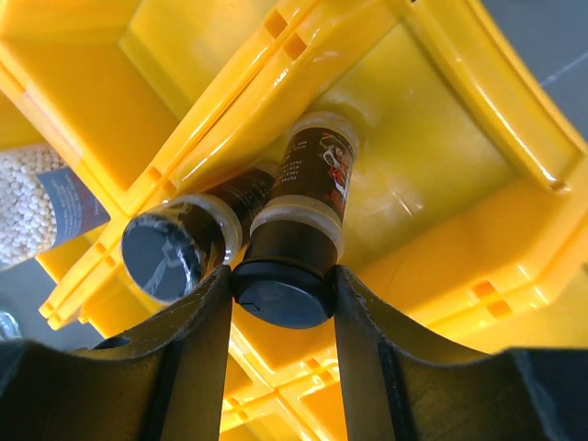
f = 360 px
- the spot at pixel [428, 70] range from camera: 17.8 cm
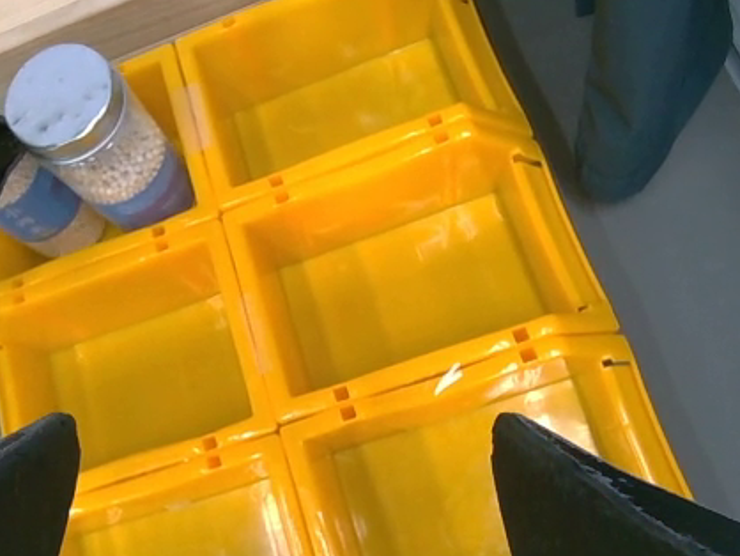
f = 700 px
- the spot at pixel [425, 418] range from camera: 36.2 cm
